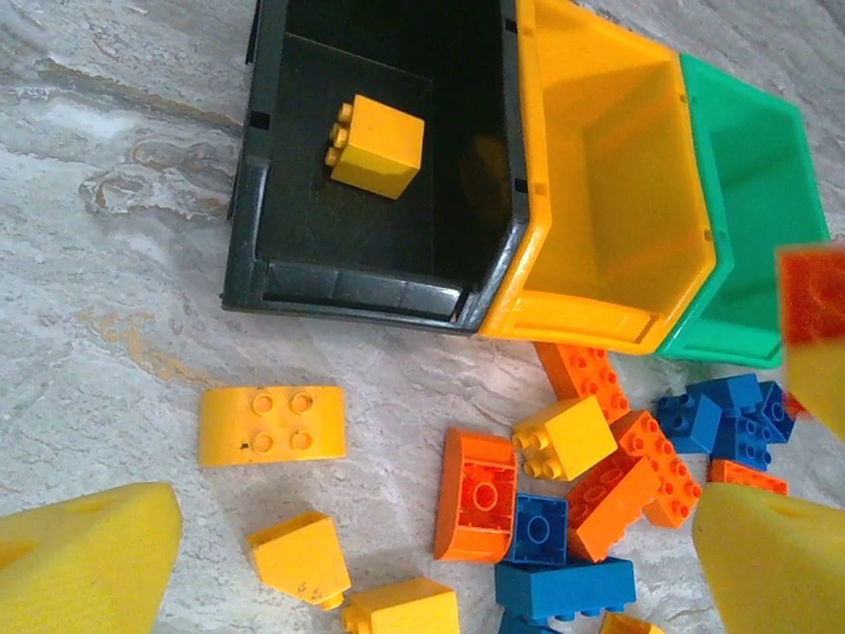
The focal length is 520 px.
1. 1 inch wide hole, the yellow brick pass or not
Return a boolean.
false
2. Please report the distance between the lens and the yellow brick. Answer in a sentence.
The distance between the lens and the yellow brick is 10 inches.
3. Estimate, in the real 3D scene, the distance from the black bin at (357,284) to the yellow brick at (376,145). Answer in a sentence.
A string stretched from the black bin to the yellow brick would measure 3 inches.
